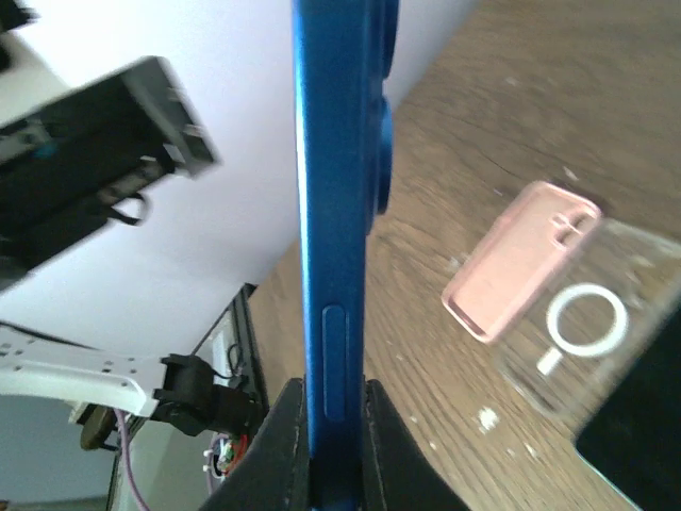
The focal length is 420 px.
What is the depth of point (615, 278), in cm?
31.2
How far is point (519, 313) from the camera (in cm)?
36.0
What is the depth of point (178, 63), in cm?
64.2
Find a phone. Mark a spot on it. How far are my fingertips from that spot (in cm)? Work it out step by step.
Where the fingertips would meet: pixel (345, 405), depth ≈ 9.5 cm
Phone: pixel (549, 220), depth ≈ 37.8 cm
Ahead = object depth − fingertip depth = 37.8 − 9.5 = 28.3 cm
Right of the fingertips ≈ 19.2 cm
Down from the fingertips ≈ -6.6 cm
Total distance = √(ahead² + right² + down²) = √(28.3² + 19.2² + (-6.6)²) = 34.8 cm
